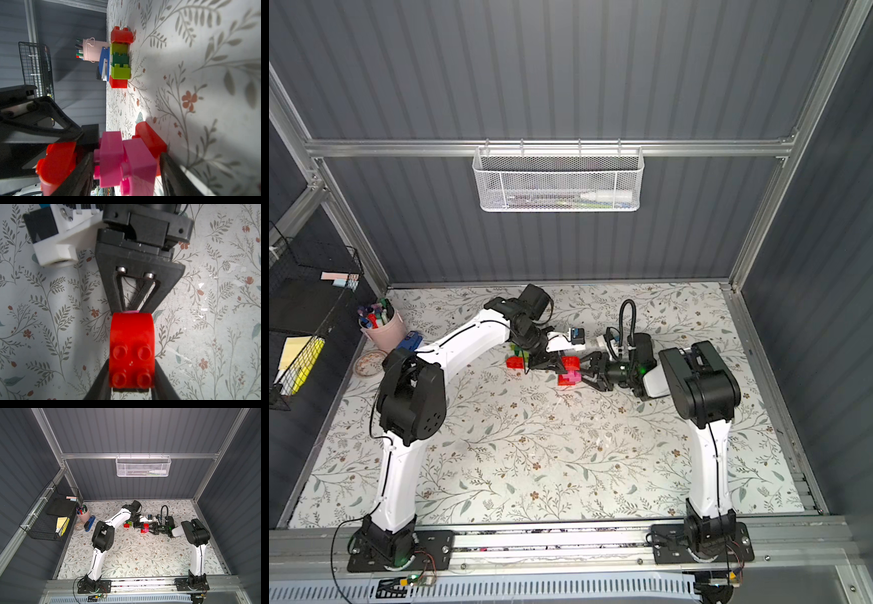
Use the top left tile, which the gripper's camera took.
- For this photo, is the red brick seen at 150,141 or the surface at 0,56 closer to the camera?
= red brick seen at 150,141
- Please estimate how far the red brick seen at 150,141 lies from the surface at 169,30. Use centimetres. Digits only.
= 9.4
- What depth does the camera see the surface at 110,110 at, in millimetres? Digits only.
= 500
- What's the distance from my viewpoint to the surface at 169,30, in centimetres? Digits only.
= 9.5
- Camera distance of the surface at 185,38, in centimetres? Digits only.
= 7.8
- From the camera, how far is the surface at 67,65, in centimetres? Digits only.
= 63.3
